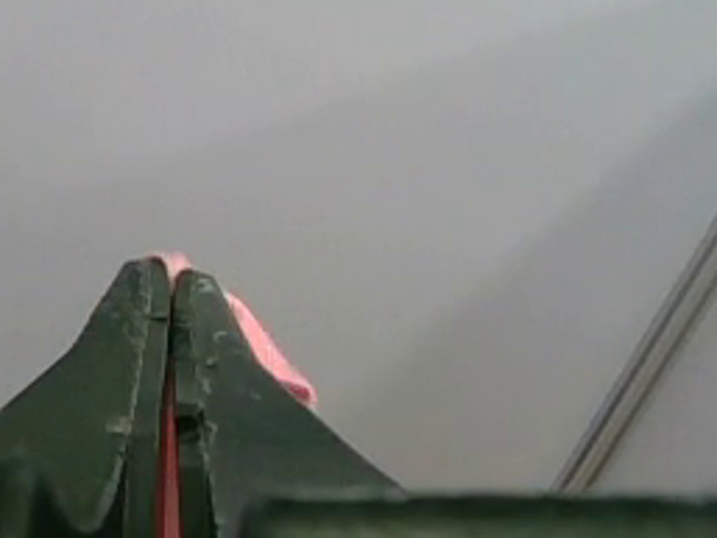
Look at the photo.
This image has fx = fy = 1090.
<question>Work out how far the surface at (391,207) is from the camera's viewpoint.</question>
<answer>1.018 m</answer>
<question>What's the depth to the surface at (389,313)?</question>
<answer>1.079 m</answer>
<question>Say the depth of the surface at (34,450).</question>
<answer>0.081 m</answer>
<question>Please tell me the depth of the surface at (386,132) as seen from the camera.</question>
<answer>0.973 m</answer>
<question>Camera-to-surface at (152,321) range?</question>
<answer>0.116 m</answer>
